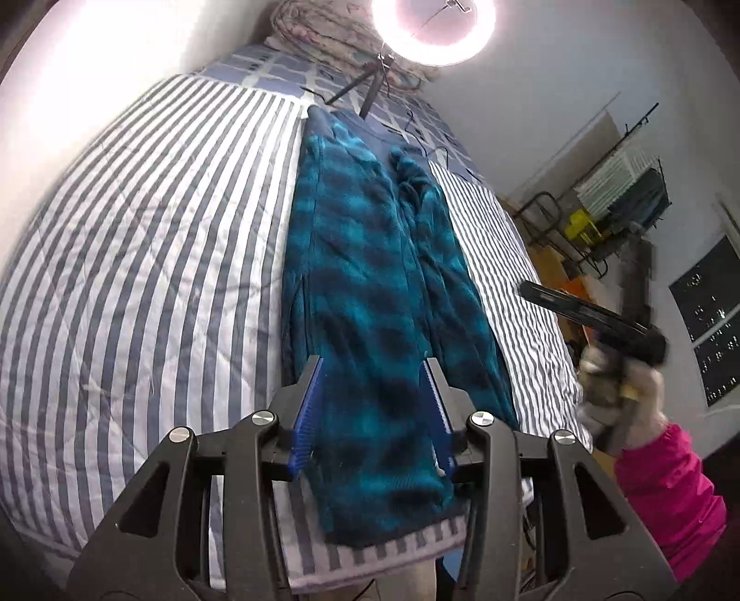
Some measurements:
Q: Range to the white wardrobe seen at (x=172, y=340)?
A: I don't see the white wardrobe anywhere in the frame.
Q: At which pixel can you see the teal-and-black checked fleece garment, and how far away, in centimetres?
A: (x=365, y=278), 29.7 cm
